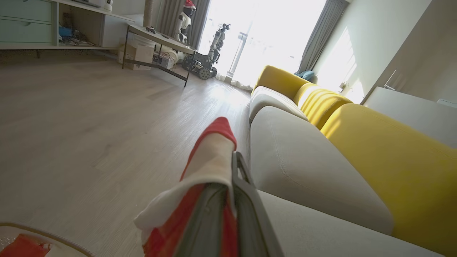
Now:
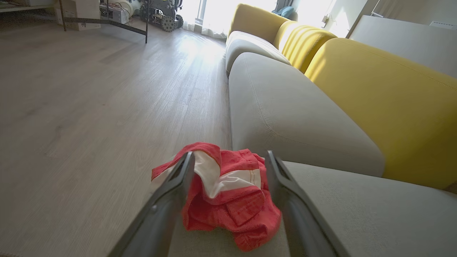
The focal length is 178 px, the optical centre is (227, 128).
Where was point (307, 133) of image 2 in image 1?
[319, 183]
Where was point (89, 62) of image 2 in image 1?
[138, 97]
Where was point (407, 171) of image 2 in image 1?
[415, 234]
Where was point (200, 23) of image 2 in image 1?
[231, 76]
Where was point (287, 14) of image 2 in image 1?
[308, 77]
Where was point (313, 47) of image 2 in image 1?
[329, 108]
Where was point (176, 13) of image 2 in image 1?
[212, 65]
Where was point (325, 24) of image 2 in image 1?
[342, 89]
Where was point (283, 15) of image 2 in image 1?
[304, 77]
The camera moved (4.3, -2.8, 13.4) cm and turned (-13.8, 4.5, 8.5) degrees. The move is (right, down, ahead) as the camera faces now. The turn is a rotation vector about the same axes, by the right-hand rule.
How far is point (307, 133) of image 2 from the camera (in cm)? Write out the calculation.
Same point in image 1: (319, 183)
Lens distortion: small
Without the rotation = (319, 183) rotated by (13.8, -4.5, -8.5) degrees = (303, 125)
Shift in y = 125 - 133 = -8 px, too small to triangulate
Depth ~ 59.8 cm
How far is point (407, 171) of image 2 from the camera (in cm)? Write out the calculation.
Same point in image 1: (415, 234)
Lens distortion: too large to triangulate
Depth ~ 62.2 cm
